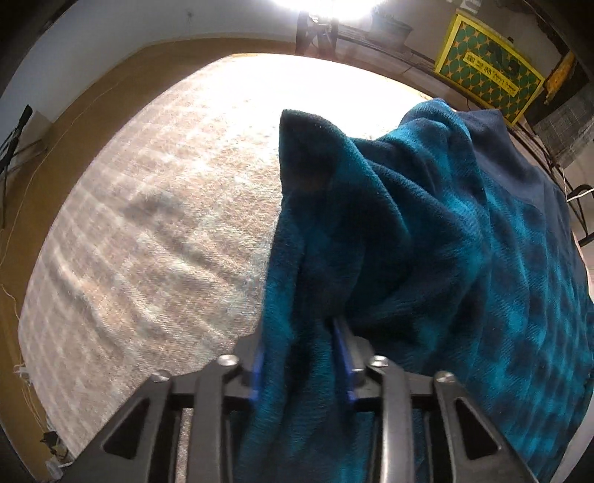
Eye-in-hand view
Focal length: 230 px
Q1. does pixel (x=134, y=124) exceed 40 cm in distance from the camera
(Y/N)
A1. N

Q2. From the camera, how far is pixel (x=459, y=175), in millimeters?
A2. 151 mm

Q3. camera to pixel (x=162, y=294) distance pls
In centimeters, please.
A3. 14.2 cm

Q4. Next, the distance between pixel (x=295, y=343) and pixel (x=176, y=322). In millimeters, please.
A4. 88 mm

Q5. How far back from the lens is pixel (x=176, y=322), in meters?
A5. 0.135 m

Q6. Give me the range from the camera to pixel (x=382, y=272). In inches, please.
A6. 4.6 in

